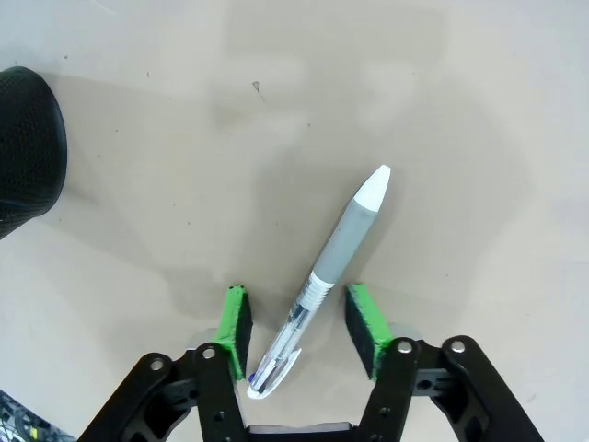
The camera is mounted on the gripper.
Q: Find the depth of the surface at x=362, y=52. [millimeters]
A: 103 millimeters
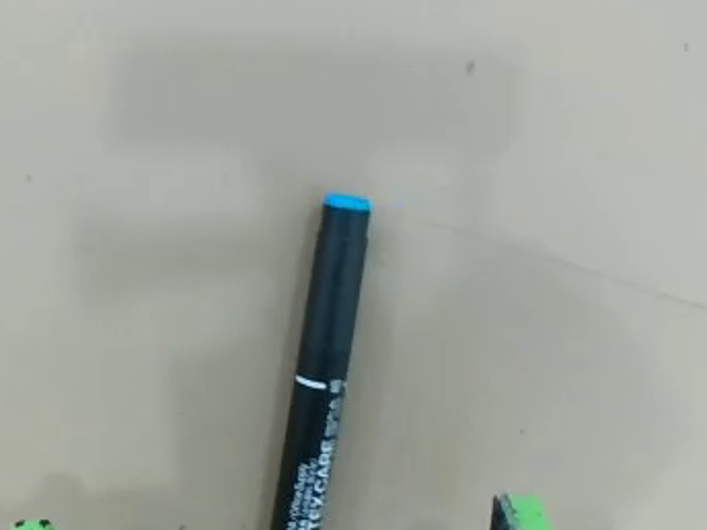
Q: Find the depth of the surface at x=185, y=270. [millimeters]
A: 143 millimeters
